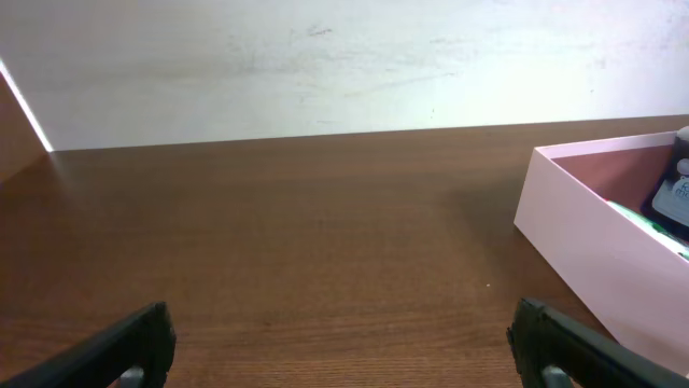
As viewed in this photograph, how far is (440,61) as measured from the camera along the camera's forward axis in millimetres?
560

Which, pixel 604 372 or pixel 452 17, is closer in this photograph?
pixel 604 372

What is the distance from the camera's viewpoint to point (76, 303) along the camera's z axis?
0.328 meters

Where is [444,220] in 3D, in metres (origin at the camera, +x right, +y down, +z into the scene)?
(0.111, 0.029, 0.398)

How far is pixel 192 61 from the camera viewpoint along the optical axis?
1.833 ft

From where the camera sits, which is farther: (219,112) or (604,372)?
(219,112)

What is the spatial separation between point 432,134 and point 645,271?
0.400m

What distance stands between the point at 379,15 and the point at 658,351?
50.0 centimetres

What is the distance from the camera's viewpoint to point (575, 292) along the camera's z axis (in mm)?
302

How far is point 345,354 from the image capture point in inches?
10.60

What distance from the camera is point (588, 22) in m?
0.527

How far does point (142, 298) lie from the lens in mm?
328

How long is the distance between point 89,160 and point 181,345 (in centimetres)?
48.2

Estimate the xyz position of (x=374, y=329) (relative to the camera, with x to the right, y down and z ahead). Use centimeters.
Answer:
(2.3, 11.0, 28.6)

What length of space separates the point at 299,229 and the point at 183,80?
1.176 feet

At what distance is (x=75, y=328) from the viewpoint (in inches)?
11.99
